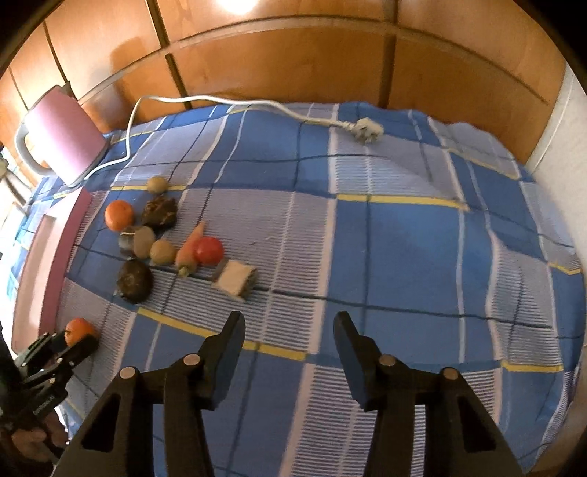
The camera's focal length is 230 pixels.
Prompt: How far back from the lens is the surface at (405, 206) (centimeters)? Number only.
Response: 19.4

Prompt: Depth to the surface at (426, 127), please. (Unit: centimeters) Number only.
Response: 27.7

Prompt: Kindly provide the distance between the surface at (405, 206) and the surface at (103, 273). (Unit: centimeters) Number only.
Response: 34.4

